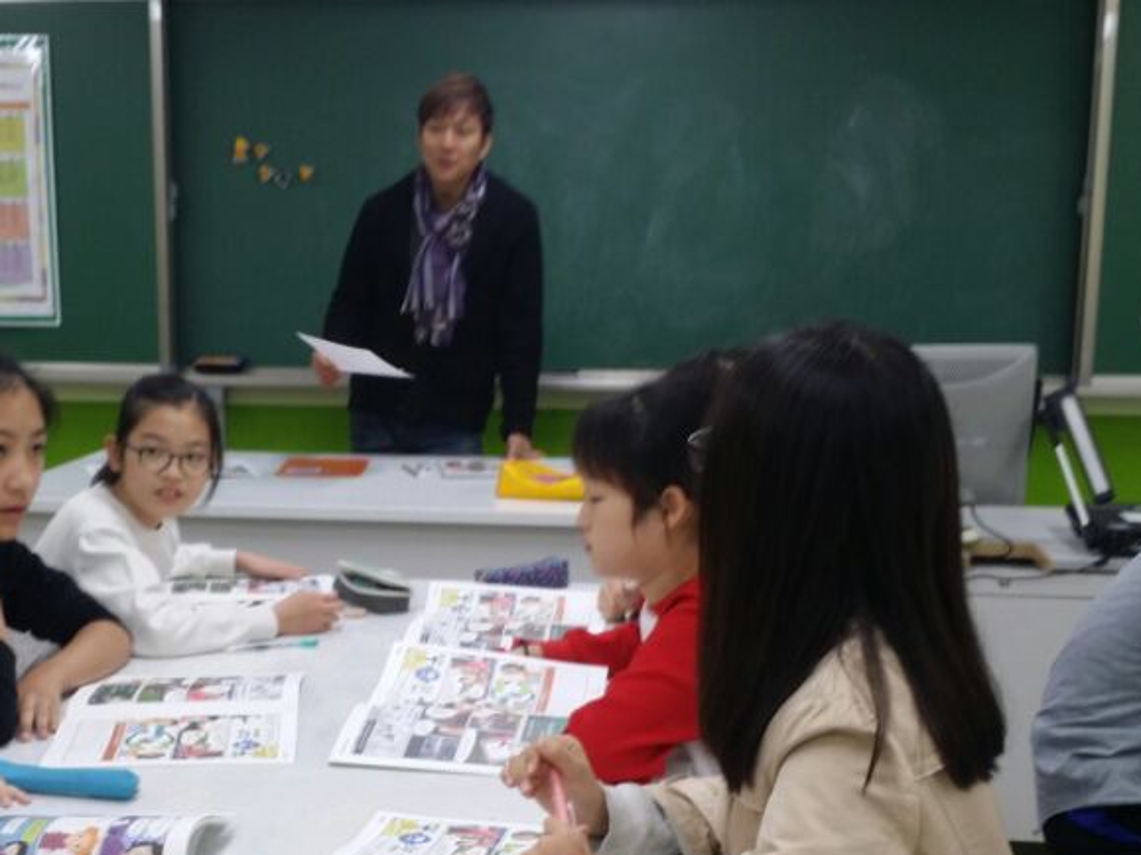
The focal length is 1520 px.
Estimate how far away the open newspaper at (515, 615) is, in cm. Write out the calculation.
Endpoints: (411, 612), (602, 626)
True span ~ 28.5 cm
Span in pixels = sqrt((602 - 411)**2 + (626 - 612)**2) = 192 px
Depth = focal length * true span / span in pixels = 1520 * 28.5 / 192 = 225.6 cm
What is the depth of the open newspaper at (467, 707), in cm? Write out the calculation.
Endpoints: (330, 760), (605, 676)
True span ~ 34.0 cm
Span in pixels = sqrt((605 - 330)**2 + (760 - 676)**2) = 288 px
Depth = focal length * true span / span in pixels = 1520 * 34.0 / 288 = 179.4 cm
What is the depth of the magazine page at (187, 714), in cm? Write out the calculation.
Endpoints: (60, 723), (297, 716)
True span ~ 27.3 cm
Span in pixels = sqrt((297 - 60)**2 + (723 - 716)**2) = 237 px
Depth = focal length * true span / span in pixels = 1520 * 27.3 / 237 = 175.1 cm
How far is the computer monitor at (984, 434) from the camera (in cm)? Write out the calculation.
Endpoints: (979, 343), (979, 506)
True span ~ 34.2 cm
Span in pixels = 506 - 343 = 163 px
Depth = focal length * true span / span in pixels = 1520 * 34.2 / 163 = 318.9 cm
